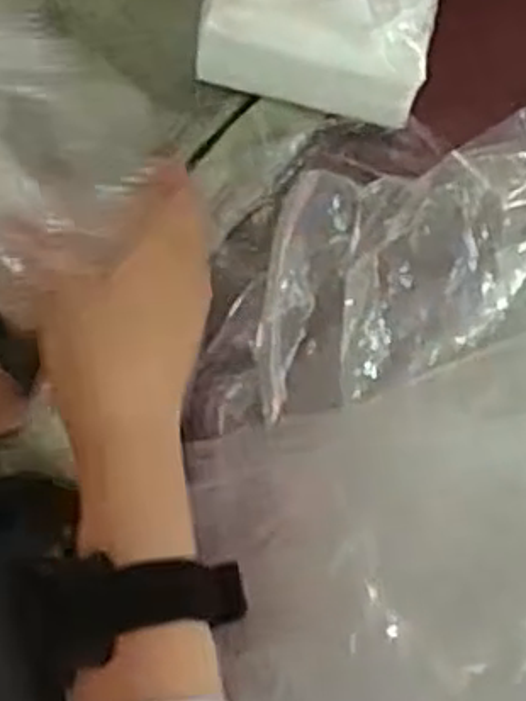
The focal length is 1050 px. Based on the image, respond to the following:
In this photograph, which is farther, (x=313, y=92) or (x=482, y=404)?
(x=313, y=92)

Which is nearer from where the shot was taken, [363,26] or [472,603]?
[472,603]

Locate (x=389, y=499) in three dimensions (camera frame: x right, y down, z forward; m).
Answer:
(0.060, 0.069, 0.517)

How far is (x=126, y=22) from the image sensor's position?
634 millimetres

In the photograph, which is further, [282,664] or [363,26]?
[363,26]

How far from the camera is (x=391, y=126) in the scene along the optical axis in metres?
0.608

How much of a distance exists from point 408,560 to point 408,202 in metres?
0.186

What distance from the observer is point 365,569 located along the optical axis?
0.510 metres

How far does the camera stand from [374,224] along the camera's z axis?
1.859ft

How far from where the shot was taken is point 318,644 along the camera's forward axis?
0.502 meters

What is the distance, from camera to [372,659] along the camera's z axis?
0.500 m

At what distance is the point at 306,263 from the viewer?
0.553 meters

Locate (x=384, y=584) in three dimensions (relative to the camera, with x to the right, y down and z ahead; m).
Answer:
(0.056, 0.105, 0.508)

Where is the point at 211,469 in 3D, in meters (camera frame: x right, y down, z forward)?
(-0.025, 0.055, 0.522)

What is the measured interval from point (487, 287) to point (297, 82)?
16.0 cm

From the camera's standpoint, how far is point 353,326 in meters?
0.549

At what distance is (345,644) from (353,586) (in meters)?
0.025

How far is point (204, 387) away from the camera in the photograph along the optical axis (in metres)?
0.552

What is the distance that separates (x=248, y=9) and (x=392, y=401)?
238 millimetres

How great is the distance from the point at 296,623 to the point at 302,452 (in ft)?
0.250

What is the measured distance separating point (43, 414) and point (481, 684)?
0.761 ft
